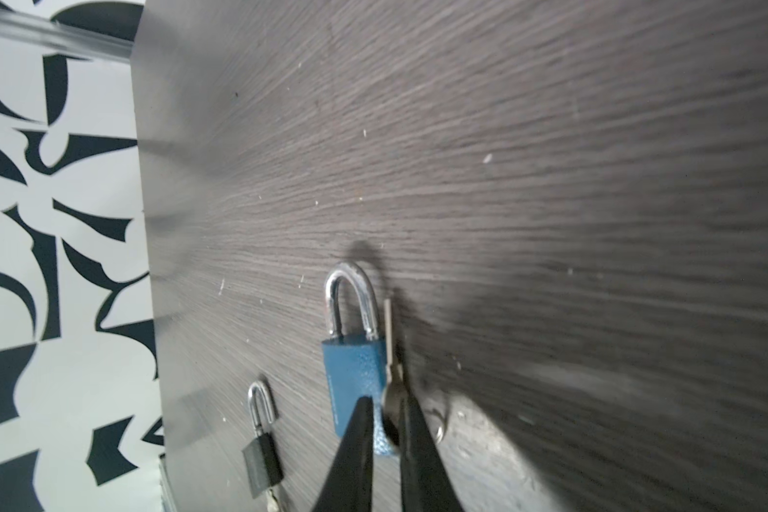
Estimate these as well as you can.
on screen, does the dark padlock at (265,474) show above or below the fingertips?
below
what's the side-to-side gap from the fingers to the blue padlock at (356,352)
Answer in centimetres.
left: 1.0 cm
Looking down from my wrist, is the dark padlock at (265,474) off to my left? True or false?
true
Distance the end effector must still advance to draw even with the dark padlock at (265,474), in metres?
0.053 m
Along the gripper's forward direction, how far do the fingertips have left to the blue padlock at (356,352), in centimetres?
2.2 cm
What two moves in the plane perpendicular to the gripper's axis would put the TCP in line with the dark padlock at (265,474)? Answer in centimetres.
left: 7.3 cm; down: 12.9 cm
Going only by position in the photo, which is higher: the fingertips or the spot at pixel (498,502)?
the fingertips
